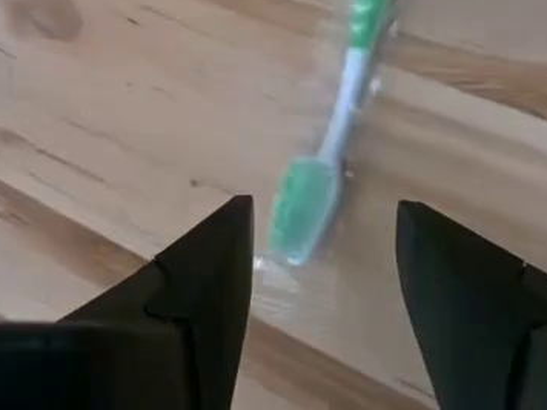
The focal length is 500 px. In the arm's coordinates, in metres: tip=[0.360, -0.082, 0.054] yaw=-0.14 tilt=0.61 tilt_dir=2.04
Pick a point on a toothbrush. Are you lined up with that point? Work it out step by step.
Toothbrush: pixel (306, 205)
Where the gripper would land if lowered vertically: (379, 220)
Error right in the picture ≈ -0.020 m
Error up in the picture ≈ 0.005 m
Picture right, in the arm's axes = (cos(yaw), sin(yaw)) = (cos(-0.14), sin(-0.14)) = (0.990, -0.140)
Picture up, in the arm's axes = (-sin(yaw), cos(yaw)) = (0.140, 0.990)
Move = error right × picture right + error up × picture up = -0.020 × (0.990, -0.140) + 0.005 × (0.140, 0.990) = (-0.019, 0.008) m
Target = tip + move = (0.360, -0.082) + (-0.019, 0.008) = (0.341, -0.074) m
Length of the move = √((-0.019)² + 0.008²) = 0.021 m
Lined up (within 0.02 m)? 0.021 ≥ 0.02, so no
